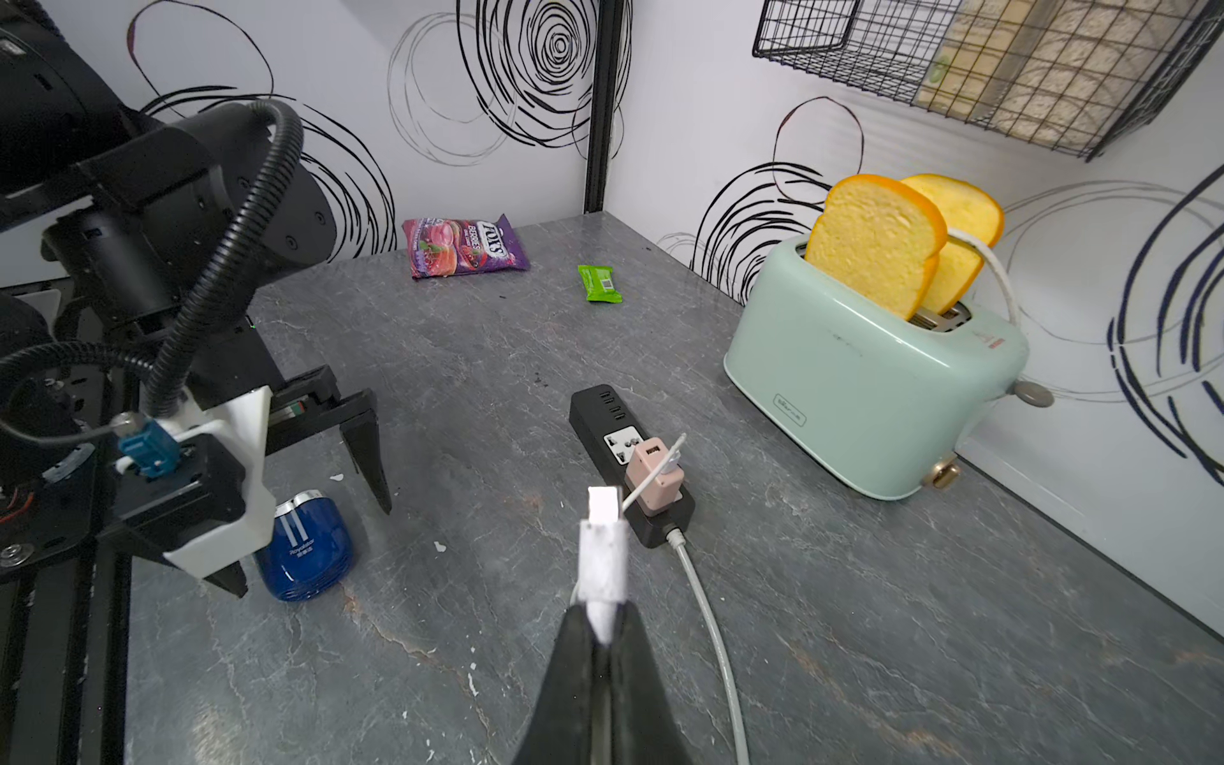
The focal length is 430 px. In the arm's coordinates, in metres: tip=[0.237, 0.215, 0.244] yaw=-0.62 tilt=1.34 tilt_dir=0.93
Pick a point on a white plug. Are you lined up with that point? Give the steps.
White plug: pixel (603, 550)
Going straight down, the gripper lands at: (602, 625)
Error right in the image ≈ -0.002 m
Error up in the image ≈ 0.008 m
Image right, in the arm's axes = (cos(yaw), sin(yaw)) = (cos(-0.62), sin(-0.62)) = (0.814, -0.581)
Image up, in the arm's axes = (-sin(yaw), cos(yaw)) = (0.581, 0.814)
Move = error right * image right + error up * image up = -0.002 * (0.814, -0.581) + 0.008 * (0.581, 0.814) = (0.003, 0.008) m
Target = tip + move = (0.237, 0.215) + (0.003, 0.008) = (0.240, 0.223) m
Length of the move = sqrt(0.003^2 + 0.008^2) = 0.009 m
Lined up (within 0.02 m)? 0.009 < 0.02, so yes
